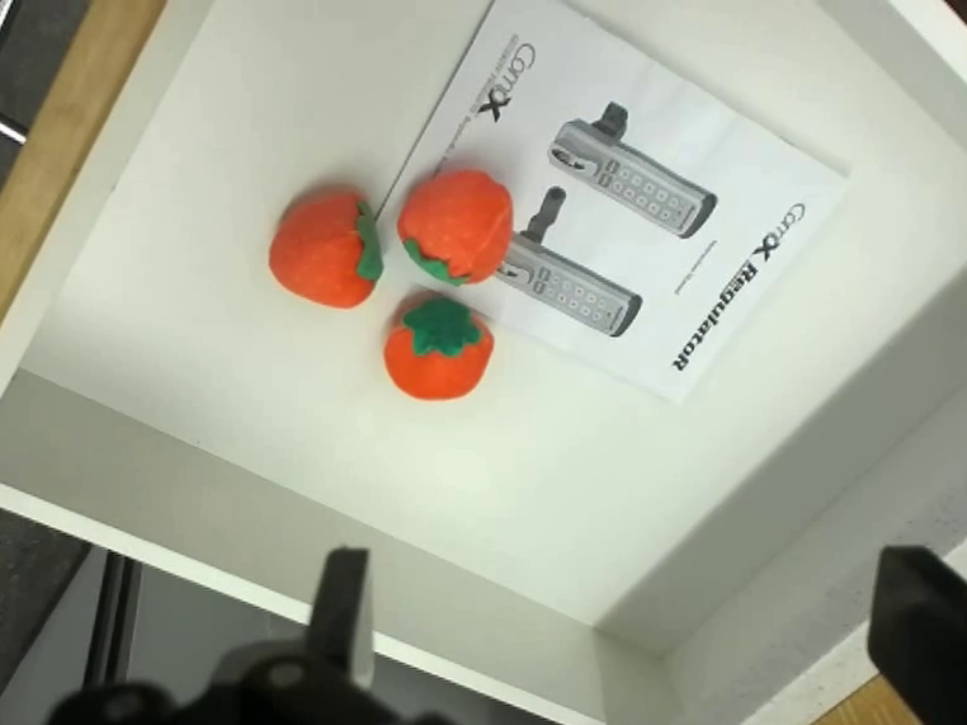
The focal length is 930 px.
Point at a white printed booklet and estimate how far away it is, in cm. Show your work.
Pixel: (715, 243)
Edge pixels: (529, 335), (680, 76)
Size in pixels = sqrt((680 - 529)^2 + (335 - 76)^2) = 300 px
Physical size ≈ 14.6 cm
Depth = focal length * physical size / size in pixels = 930 * 14.6 / 300 = 45.3 cm
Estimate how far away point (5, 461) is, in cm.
42.7
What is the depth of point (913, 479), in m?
0.56
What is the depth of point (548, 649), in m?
0.59
